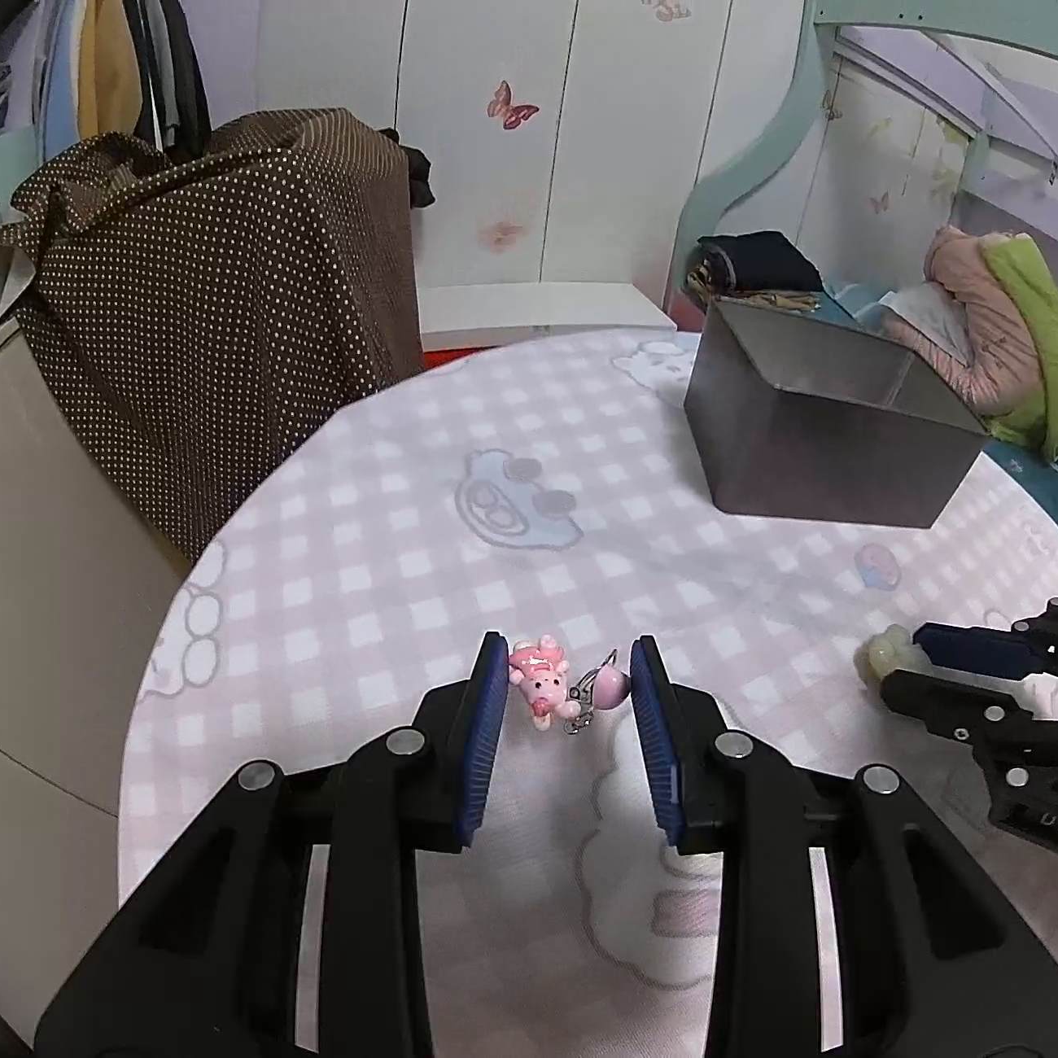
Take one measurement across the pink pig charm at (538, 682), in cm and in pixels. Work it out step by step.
Real size ~ 1.3 cm
Edges: (521, 690), (566, 672)
Size in pixels = sqrt((566 - 521)**2 + (690 - 672)**2) = 48 px
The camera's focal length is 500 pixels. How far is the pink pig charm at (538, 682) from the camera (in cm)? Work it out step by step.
Distance = focal length * real size / size in pixels = 500 * 1.3 / 48 = 13.5 cm
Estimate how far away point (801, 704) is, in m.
0.157
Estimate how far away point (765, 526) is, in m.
0.219
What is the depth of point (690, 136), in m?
1.005
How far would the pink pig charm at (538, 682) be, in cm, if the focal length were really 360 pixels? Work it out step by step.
Distance = focal length * real size / size in pixels = 360 * 1.3 / 48 = 9.8 cm
